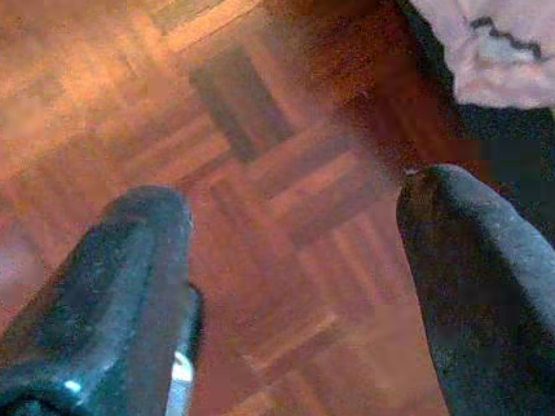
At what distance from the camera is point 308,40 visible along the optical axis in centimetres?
70.5

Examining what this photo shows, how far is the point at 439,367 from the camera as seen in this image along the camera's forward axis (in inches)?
3.18

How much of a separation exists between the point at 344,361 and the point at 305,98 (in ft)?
1.24

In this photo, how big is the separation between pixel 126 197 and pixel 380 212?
0.67m

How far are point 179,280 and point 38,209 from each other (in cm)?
65.3

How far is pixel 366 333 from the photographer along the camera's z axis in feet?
2.44

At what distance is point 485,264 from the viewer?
67 millimetres

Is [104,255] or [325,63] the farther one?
[325,63]

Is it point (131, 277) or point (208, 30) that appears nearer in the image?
point (131, 277)

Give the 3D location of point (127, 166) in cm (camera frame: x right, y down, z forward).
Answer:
(-19.4, -5.3, 67.3)

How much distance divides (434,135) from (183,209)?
69.5 cm

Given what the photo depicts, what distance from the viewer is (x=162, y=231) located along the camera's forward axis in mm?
77

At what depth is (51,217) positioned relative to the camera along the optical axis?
2.201 ft

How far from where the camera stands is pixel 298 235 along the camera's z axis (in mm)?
711

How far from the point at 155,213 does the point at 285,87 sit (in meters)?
0.65

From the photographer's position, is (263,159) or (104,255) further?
(263,159)

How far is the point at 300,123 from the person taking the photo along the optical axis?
2.328 feet

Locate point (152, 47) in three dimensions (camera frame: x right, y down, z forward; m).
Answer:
(-0.162, -0.206, 0.679)

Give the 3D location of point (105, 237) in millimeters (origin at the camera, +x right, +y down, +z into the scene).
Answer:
(-24, 4, 71)

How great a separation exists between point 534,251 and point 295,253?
0.65 m

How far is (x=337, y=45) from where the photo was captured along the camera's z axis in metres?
0.71
